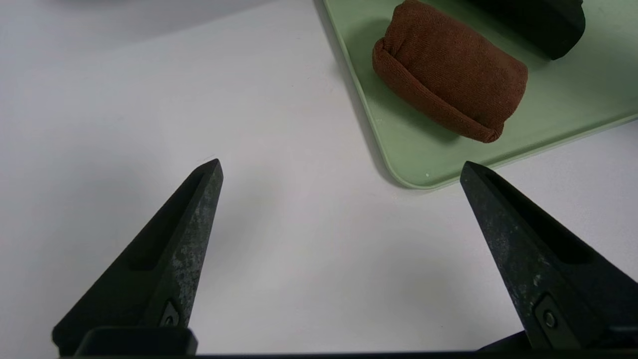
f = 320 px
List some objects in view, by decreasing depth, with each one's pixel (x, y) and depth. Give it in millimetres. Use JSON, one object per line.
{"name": "green tray", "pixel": [593, 88], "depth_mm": 306}
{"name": "black object", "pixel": [555, 27], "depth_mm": 280}
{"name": "brown folded cloth", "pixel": [442, 67], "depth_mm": 242}
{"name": "black object", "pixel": [569, 301], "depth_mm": 70}

